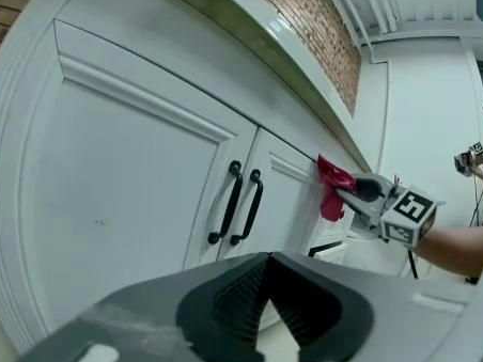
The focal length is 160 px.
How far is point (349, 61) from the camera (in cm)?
144.4
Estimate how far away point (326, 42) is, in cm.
110.7
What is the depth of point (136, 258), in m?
0.151
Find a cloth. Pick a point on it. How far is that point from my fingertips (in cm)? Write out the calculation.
Where the fingertips would meet: at (273, 242), depth: about 11.0 cm
Cloth: at (330, 175), depth: about 34.2 cm
Forward = object depth - fingertip depth = 34.2 - 11.0 = 23.2 cm
Right of the fingertips: about 14.5 cm
Down from the fingertips: about -3.8 cm
Straight-line distance = sqrt(forward^2 + right^2 + down^2) = sqrt(23.2^2 + 14.5^2 + (-3.8)^2) = 27.6 cm
